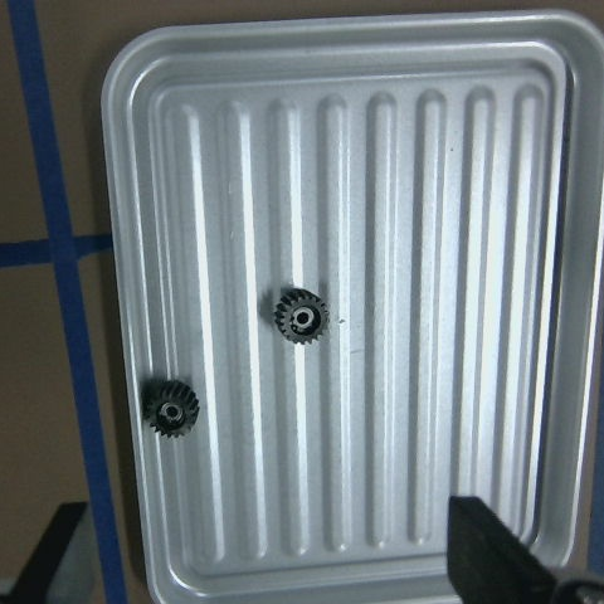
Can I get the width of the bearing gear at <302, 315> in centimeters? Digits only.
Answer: 2.2
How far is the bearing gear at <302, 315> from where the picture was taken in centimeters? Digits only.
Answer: 24.8
